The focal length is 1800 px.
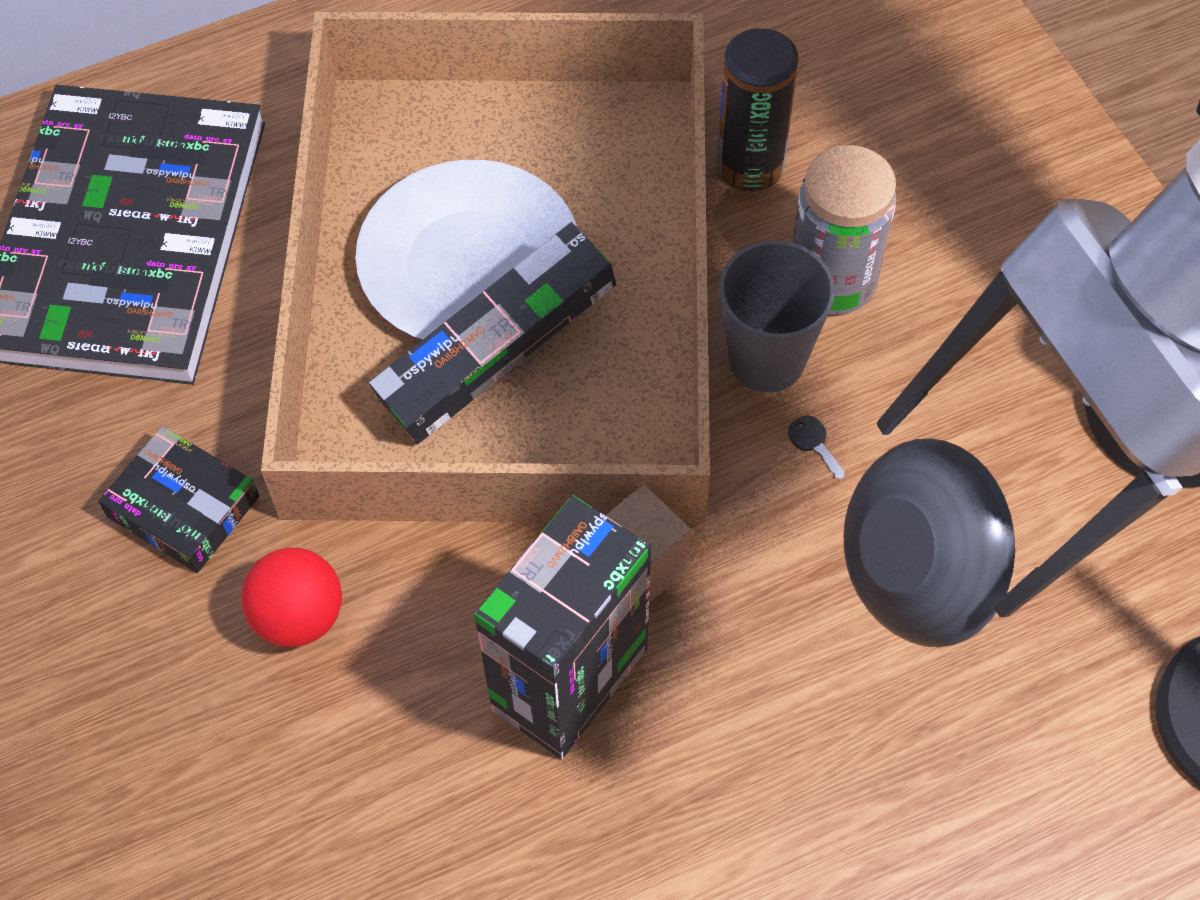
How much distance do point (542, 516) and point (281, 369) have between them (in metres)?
0.207

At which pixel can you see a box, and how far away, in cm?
[566, 625], 105.1 cm

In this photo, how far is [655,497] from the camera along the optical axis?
120.3cm

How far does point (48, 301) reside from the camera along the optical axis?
1.331 meters

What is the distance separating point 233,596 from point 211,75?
46.3 cm

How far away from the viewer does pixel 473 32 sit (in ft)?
4.593

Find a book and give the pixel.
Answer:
(124, 232)

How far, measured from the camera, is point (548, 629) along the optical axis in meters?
1.049

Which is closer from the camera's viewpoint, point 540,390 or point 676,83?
point 540,390

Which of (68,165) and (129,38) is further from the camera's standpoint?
(129,38)

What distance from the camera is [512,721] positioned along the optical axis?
3.900 feet

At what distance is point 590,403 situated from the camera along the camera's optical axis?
1309 millimetres

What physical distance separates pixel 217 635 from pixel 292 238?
28.8cm

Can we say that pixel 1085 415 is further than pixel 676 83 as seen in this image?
No

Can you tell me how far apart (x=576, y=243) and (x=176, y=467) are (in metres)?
0.322

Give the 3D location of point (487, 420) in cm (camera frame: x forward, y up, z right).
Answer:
(130.3, 2.1, -8.1)

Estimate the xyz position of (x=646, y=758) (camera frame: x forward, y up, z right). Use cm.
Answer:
(118.5, -20.3, 3.1)

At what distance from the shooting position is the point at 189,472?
1.258m

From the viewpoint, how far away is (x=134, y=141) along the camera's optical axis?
140.0 cm
